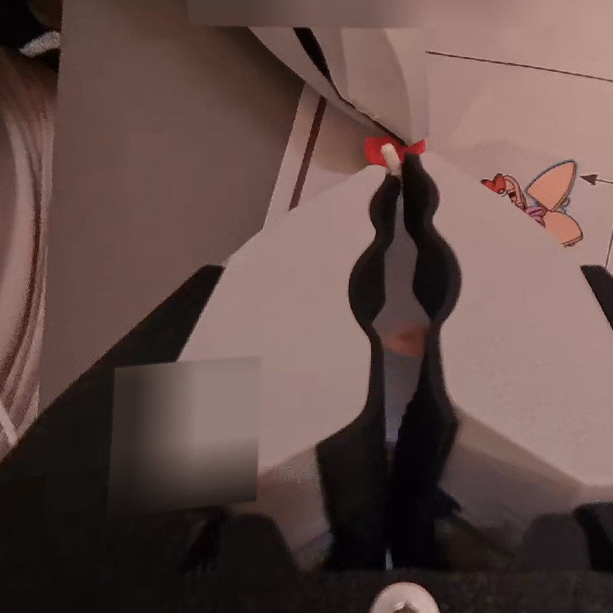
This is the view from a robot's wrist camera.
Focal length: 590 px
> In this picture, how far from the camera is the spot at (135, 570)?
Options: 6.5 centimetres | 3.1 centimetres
6.5 centimetres
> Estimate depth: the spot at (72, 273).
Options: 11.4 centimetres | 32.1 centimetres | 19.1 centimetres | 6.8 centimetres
19.1 centimetres
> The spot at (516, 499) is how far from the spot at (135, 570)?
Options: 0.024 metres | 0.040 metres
0.040 metres
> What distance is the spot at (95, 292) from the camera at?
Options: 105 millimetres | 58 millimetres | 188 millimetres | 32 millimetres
188 millimetres
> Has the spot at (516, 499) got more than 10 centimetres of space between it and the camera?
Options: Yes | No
No
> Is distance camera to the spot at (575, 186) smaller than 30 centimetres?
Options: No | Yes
Yes
